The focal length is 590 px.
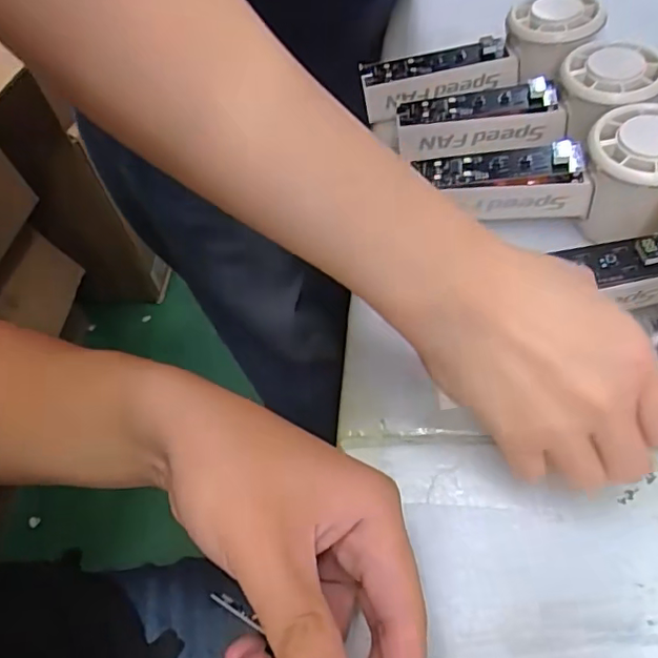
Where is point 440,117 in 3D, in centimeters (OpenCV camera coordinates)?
(6.7, -12.7, 35.0)

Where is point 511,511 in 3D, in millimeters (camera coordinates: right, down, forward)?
(80, 80, 257)

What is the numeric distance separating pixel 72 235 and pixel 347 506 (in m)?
0.931

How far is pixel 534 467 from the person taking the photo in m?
0.238

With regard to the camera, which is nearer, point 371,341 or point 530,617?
point 530,617

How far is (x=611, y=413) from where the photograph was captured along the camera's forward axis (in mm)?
208

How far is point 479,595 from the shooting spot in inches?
9.49

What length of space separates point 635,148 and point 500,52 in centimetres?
12.6

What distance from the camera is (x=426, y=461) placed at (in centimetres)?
27.1

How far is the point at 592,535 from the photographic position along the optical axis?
24.9 centimetres

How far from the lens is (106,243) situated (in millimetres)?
1018

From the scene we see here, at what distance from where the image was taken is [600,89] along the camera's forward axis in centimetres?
32.0

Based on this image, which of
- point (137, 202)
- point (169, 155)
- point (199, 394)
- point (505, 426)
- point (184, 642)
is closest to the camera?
point (169, 155)

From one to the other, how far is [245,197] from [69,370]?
136 mm

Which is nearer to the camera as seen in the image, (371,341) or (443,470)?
(443,470)

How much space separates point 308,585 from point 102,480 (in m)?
0.129

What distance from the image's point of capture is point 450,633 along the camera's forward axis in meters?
0.236

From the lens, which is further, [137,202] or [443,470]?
[137,202]

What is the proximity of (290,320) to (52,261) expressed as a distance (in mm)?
552

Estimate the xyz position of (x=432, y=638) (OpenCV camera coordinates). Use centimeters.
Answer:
(4.1, 12.4, 23.6)

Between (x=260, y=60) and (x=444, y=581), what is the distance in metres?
0.211

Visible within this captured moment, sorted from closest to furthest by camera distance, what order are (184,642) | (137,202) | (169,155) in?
(169,155), (184,642), (137,202)

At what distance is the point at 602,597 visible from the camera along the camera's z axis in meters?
0.238
